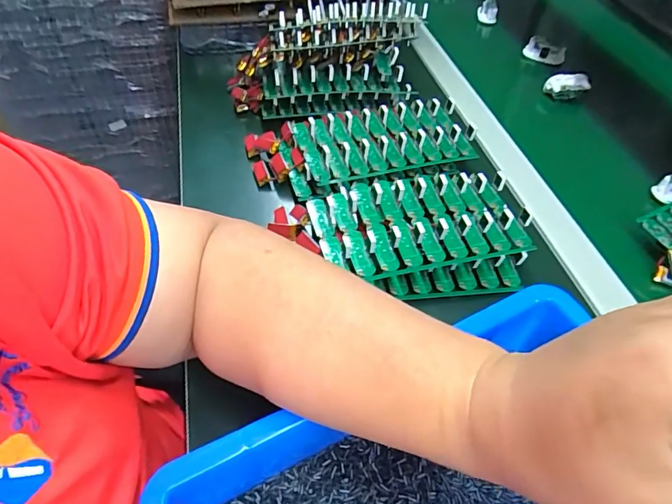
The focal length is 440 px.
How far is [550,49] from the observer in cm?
67.5

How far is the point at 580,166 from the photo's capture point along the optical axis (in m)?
0.695

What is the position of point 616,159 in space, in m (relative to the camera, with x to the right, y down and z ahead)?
(0.410, -0.136, 0.660)

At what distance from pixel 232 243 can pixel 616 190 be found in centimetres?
65.3

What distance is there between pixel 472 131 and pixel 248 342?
0.371 m

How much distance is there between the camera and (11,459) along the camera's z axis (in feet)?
0.552

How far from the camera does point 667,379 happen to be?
12.8 cm

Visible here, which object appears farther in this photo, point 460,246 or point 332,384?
point 460,246

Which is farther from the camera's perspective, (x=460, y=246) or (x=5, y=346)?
(x=460, y=246)

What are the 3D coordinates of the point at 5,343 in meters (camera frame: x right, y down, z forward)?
(-0.139, 0.039, 0.183)

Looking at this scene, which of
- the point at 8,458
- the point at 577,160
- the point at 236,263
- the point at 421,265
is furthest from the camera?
the point at 577,160

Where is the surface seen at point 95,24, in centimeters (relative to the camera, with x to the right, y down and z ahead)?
(-53.5, -50.6, 97.0)

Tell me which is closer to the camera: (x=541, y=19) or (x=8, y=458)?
(x=8, y=458)

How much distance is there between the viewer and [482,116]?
2.009ft

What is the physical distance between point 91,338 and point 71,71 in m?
1.042

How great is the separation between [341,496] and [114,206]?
0.227m

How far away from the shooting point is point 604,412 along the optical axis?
13.3 centimetres

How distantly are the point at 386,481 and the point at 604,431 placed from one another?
192 mm

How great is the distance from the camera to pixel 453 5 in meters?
0.859

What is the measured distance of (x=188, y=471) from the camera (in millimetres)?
230

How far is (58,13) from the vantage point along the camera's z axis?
931 mm

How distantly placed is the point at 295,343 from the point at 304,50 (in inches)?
15.90

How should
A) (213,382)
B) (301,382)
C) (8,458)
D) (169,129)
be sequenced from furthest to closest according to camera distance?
(169,129), (213,382), (301,382), (8,458)
